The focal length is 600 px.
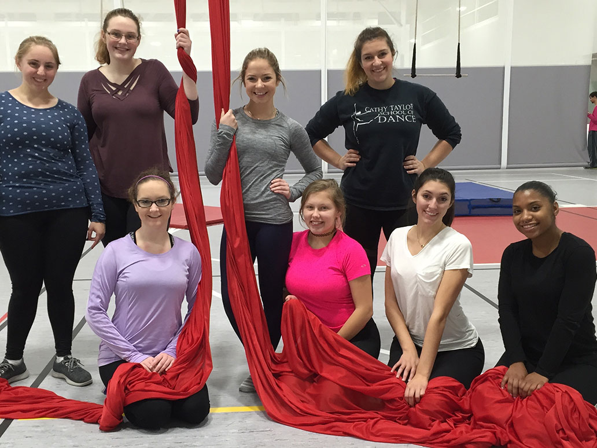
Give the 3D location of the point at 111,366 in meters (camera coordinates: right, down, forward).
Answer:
(-0.66, 0.50, 2.08)

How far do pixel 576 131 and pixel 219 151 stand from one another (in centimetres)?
980

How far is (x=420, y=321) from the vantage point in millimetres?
2203

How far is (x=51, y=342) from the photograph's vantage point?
111 inches

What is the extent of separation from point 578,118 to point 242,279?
9791mm

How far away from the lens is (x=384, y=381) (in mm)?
2034

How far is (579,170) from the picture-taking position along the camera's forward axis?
1054 cm

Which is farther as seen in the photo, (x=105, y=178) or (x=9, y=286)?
(x=9, y=286)

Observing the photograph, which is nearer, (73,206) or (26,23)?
(73,206)

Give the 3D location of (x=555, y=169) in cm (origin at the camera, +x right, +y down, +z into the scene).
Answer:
(447, -95, 1061)

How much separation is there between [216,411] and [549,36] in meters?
9.88

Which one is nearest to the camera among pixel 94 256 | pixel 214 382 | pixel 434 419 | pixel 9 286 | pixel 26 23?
pixel 434 419

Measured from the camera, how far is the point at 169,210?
7.03 feet

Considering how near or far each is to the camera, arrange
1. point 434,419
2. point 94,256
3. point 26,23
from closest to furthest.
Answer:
1. point 434,419
2. point 94,256
3. point 26,23

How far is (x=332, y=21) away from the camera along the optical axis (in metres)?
9.74

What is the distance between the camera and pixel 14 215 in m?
2.17

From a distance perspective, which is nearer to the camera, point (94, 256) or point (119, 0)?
point (94, 256)

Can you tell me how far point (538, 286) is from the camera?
2.02m

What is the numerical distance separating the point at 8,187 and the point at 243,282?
935 mm

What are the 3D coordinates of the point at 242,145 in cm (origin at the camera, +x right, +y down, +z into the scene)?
(-21, -29, 222)

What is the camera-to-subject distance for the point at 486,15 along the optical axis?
998 cm

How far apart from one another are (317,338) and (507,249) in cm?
74

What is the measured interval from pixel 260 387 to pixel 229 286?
37cm
